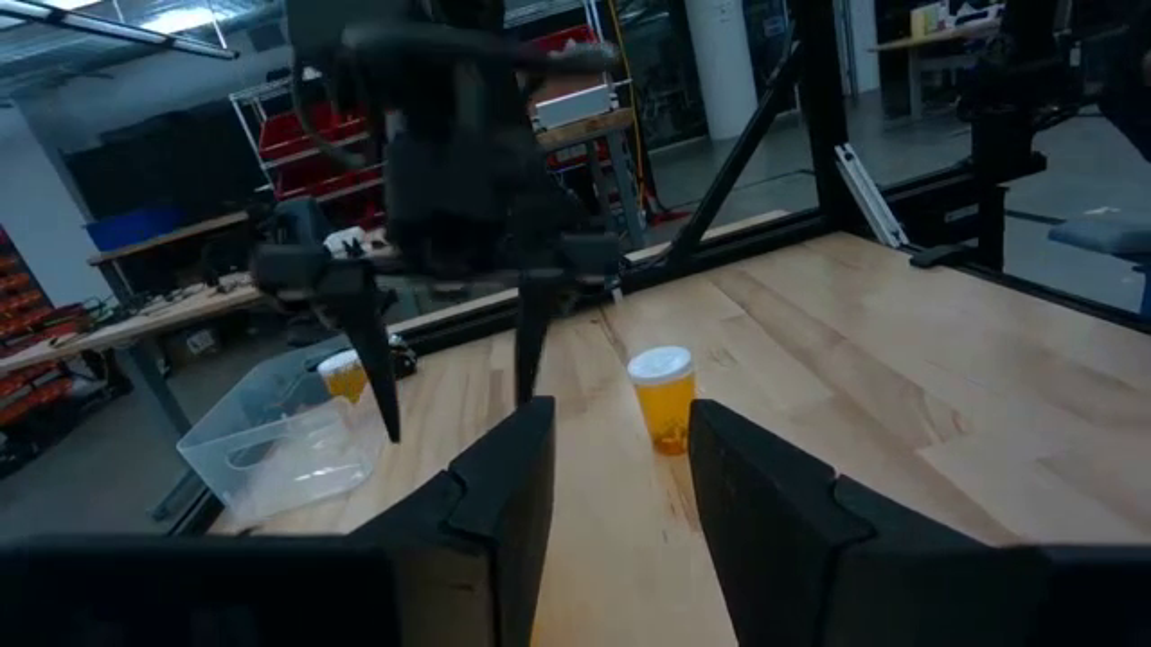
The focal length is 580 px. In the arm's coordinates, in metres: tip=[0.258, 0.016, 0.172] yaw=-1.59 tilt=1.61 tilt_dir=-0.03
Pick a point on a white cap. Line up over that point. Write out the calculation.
White cap: at (660, 365)
Where the gripper would land: below the picture
Error right in the picture ~ 0.016 m
Error up in the picture ~ 0.275 m
Picture right, in the arm's axes = (cos(yaw), sin(yaw)) = (cos(-1.59), sin(-1.59)) = (-0.019, -1.000)
Picture up, in the arm's axes = (-sin(yaw), cos(yaw)) = (1.000, -0.019)
Move = error right * picture right + error up * picture up = 0.016 * (-0.019, -1.000) + 0.275 * (1.000, -0.019) = (0.275, -0.021) m
Goal = tip + move = (0.258, 0.016) + (0.275, -0.021) = (0.533, -0.005) m
Length of the move = sqrt(0.275**2 + (-0.021)**2) = 0.276 m
Already lined up (within 0.02 m)? 0.276 >= 0.02, so no
